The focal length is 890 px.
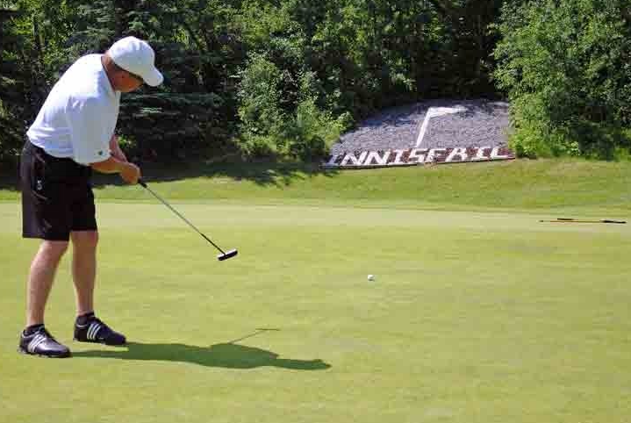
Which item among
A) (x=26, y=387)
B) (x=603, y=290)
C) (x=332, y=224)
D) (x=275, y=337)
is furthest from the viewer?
(x=332, y=224)

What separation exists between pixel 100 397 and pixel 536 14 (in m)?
26.3

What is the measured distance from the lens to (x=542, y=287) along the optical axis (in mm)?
6873

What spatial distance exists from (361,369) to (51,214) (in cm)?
198

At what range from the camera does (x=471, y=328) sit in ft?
17.0

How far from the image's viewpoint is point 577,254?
9049 mm

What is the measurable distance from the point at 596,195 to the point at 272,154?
11.0 meters

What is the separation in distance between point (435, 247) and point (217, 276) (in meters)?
3.01

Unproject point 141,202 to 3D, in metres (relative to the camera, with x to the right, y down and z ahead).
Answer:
(-3.84, -0.20, 19.61)

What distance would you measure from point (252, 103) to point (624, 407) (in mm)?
27741

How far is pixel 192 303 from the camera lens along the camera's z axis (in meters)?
6.21

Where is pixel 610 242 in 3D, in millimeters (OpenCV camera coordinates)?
(3340, 353, 10061)

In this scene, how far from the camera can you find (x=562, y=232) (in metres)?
11.6

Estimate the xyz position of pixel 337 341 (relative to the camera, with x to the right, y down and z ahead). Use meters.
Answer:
(0.12, 0.72, 4.88)

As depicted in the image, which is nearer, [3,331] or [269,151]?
[3,331]

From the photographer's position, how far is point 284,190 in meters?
26.0

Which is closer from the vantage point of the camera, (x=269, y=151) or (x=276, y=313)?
(x=276, y=313)

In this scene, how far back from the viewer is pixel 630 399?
363cm

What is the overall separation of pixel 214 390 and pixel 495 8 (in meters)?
31.6

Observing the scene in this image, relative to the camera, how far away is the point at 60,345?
4.64 metres

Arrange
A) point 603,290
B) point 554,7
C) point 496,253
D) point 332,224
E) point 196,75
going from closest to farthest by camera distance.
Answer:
point 603,290
point 496,253
point 332,224
point 554,7
point 196,75

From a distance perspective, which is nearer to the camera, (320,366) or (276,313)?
(320,366)

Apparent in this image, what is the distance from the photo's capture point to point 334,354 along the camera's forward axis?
178 inches
